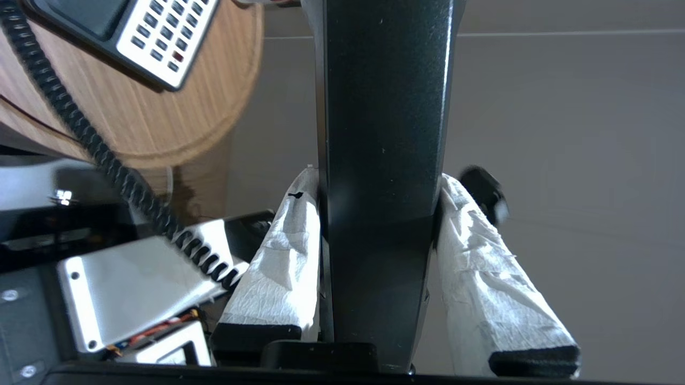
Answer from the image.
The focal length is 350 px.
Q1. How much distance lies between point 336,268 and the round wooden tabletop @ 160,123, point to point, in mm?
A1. I get 372 millimetres.

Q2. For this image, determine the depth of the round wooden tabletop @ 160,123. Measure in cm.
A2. The depth is 41.4 centimetres.

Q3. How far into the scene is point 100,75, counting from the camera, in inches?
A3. Approximately 13.7 inches.

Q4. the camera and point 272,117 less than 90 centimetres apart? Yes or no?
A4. No

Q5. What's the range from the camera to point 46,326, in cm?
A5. Approximately 42.4 centimetres.

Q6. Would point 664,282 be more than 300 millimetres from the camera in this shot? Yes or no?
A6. Yes

